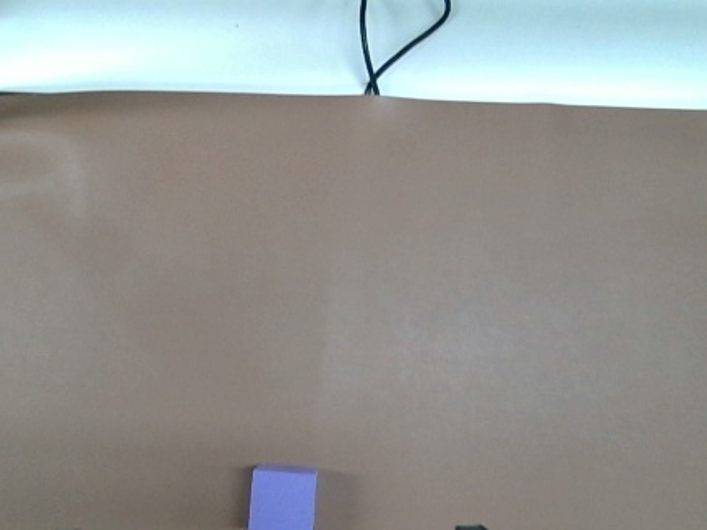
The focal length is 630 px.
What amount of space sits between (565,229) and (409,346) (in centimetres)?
21.0

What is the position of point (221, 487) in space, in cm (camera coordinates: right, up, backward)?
(-13.8, -23.3, -63.4)

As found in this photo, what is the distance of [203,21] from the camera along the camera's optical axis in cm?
74.2

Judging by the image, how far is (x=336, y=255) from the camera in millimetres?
685

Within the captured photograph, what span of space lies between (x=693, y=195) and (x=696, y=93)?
11.6 cm

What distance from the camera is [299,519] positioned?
1.874 ft

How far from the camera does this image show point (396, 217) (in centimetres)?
69.4

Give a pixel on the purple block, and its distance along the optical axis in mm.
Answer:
(282, 501), 574 mm

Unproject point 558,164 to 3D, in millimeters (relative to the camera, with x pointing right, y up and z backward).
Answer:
(222, 108, -707)

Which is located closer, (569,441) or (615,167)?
(569,441)

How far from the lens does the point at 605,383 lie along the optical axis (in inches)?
26.06

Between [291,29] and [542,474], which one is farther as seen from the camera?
[291,29]

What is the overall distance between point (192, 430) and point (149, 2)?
0.500m

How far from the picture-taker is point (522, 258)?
2.253 ft

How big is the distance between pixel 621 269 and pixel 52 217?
0.626 m

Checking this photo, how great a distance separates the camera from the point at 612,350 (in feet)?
2.193

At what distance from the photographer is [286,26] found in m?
0.741
